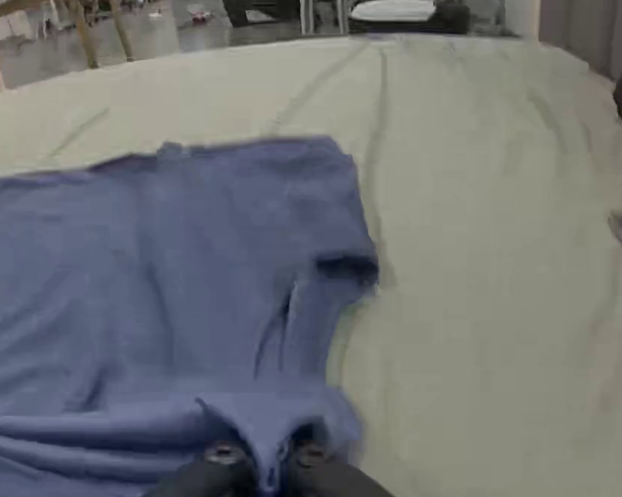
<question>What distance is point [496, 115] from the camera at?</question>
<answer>53.4cm</answer>
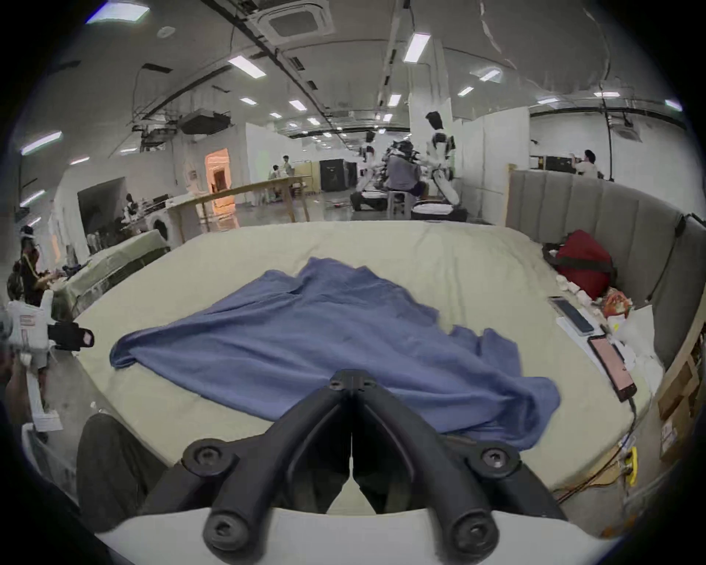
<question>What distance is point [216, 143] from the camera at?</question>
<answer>510.4cm</answer>
